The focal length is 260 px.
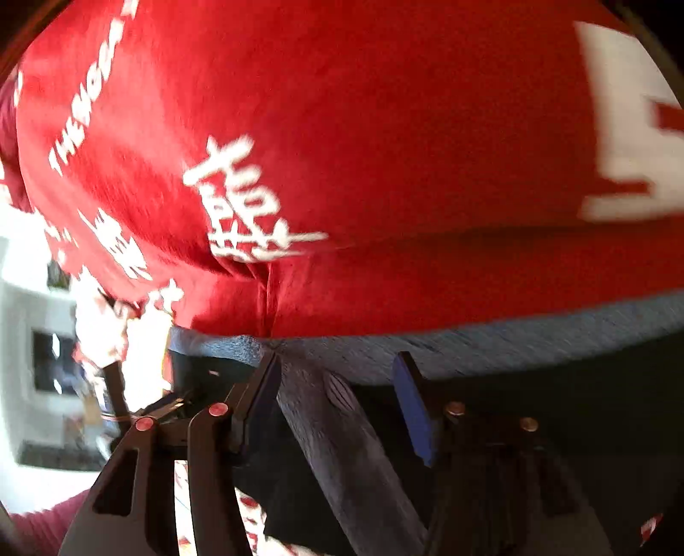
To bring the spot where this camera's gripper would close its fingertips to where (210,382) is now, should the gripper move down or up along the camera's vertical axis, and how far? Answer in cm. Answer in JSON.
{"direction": "down", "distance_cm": 7.7}

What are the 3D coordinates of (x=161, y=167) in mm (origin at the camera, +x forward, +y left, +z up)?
(218, 193, 136)

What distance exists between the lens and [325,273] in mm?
260

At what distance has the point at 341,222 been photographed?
0.194m

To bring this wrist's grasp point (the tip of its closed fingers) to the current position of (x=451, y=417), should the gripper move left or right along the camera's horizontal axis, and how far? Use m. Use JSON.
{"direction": "right", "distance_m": 0.036}

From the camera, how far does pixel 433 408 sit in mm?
78

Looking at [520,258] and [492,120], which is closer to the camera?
[492,120]

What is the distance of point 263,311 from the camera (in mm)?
324

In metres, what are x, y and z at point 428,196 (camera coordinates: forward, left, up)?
(0.151, -0.057, 0.059)

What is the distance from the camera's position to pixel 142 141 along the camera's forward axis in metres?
0.190

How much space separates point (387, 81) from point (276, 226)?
15.2 cm

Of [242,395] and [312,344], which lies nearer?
[242,395]

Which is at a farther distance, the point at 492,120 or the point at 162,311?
the point at 162,311

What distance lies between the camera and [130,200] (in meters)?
0.258

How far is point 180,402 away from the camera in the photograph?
0.819 feet

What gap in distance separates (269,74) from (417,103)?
8.8 centimetres

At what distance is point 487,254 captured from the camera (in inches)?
6.27

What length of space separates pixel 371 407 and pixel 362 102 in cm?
18.2

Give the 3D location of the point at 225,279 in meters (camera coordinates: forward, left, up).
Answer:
(0.391, 0.177, 0.019)

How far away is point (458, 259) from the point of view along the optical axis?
17.2 centimetres

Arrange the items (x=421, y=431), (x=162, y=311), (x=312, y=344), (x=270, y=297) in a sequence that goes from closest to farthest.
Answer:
(x=421, y=431), (x=312, y=344), (x=270, y=297), (x=162, y=311)

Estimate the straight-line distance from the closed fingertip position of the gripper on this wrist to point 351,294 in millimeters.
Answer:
107

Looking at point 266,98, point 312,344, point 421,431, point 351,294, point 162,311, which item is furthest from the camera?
point 162,311

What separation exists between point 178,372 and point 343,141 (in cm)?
39.1

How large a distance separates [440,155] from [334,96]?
6.8 cm

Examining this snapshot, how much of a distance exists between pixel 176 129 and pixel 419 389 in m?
0.260

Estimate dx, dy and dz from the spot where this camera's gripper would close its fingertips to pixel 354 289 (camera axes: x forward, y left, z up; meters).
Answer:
(0.100, -0.014, 0.039)
